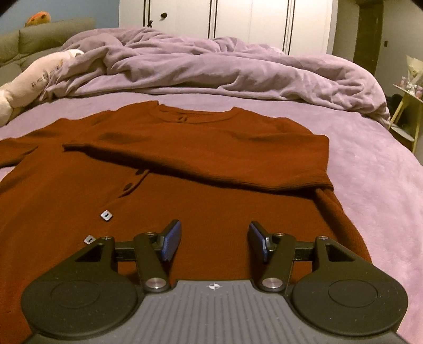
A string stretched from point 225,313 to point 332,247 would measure 6.3 centimetres.
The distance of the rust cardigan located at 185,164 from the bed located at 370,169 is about 30.2 centimetres.
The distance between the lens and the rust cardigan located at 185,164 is 22.5 centimetres.
